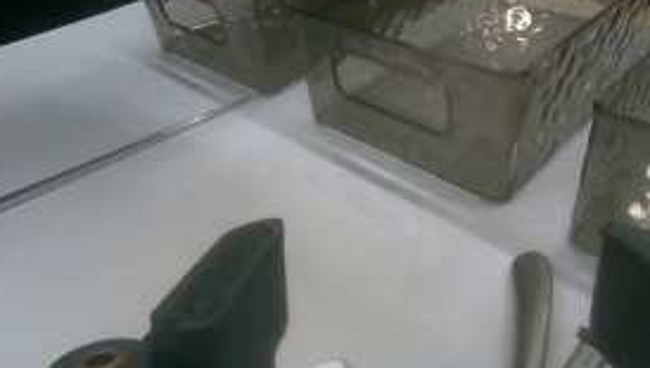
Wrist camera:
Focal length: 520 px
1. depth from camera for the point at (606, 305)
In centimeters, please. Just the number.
9.0
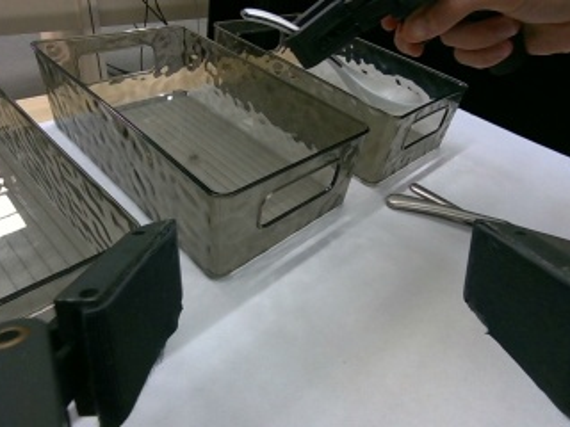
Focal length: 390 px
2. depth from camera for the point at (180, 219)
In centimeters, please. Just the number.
26.1
